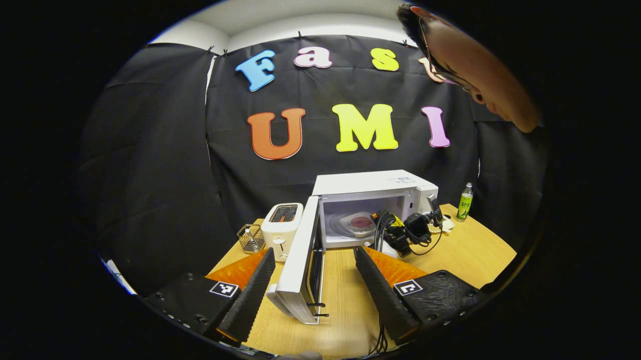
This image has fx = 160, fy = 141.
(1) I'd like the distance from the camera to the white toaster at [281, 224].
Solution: About 458mm from the camera.
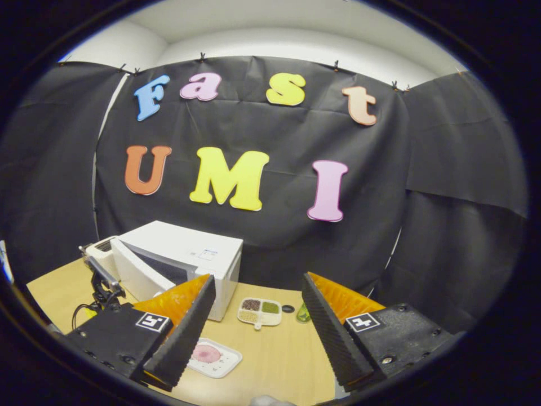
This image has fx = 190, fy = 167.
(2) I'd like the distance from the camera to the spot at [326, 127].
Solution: About 764mm from the camera.
